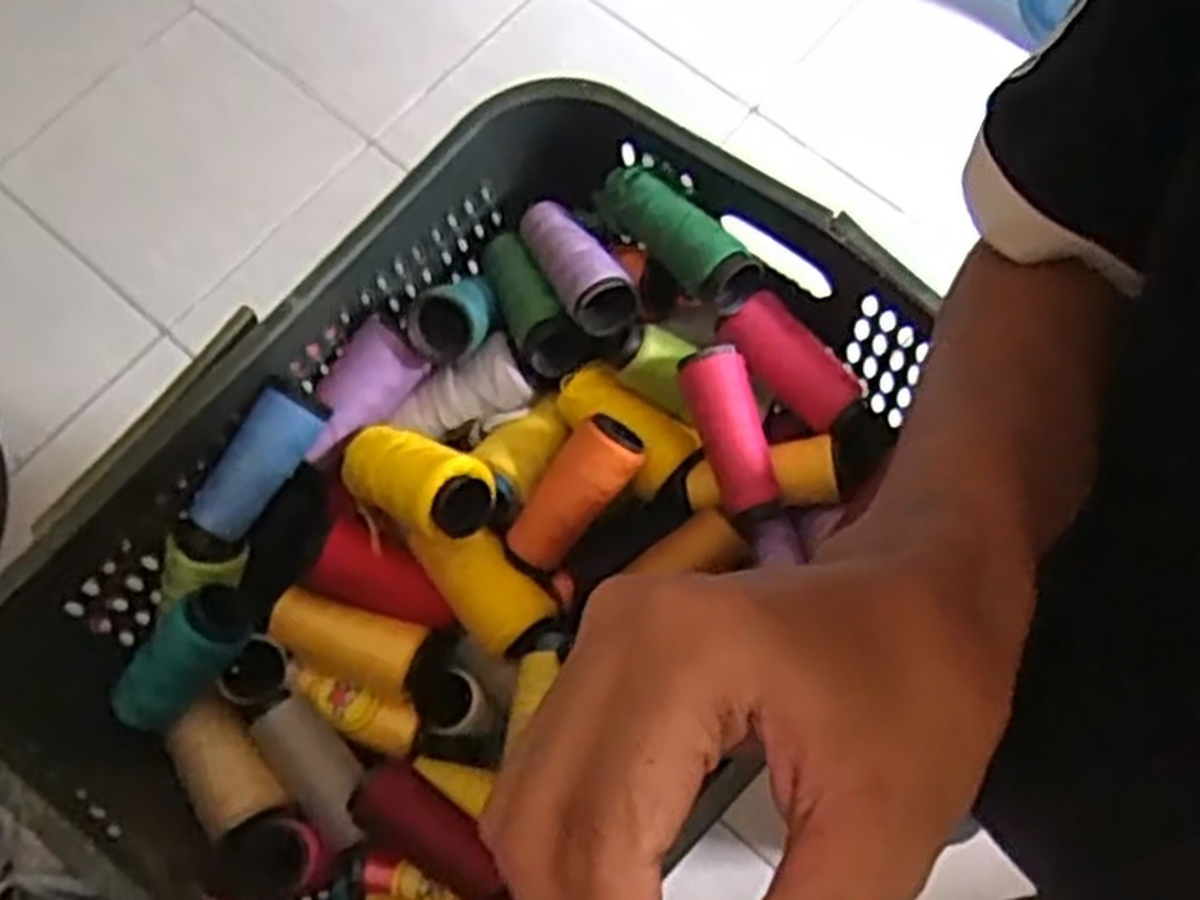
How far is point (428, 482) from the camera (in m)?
0.702
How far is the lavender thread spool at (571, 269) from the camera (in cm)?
77.6
